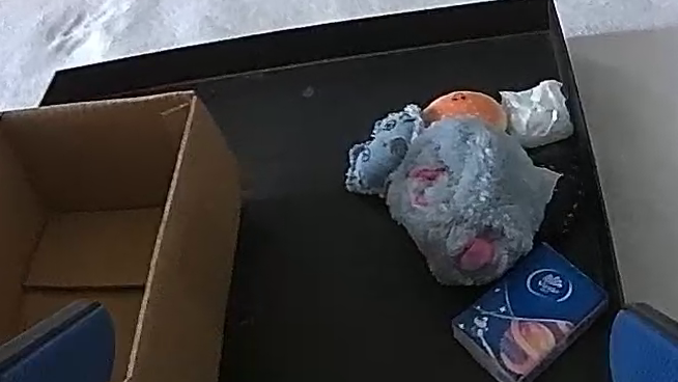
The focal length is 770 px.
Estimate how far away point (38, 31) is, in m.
0.729
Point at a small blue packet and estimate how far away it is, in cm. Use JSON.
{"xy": [530, 315], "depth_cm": 38.4}
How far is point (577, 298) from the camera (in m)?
0.385
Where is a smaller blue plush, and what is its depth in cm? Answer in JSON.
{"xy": [377, 156], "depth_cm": 48.0}
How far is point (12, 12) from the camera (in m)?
0.764
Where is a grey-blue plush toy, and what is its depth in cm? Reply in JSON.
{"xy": [468, 206], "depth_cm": 39.1}
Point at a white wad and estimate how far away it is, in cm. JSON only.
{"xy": [538, 112], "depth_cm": 47.1}
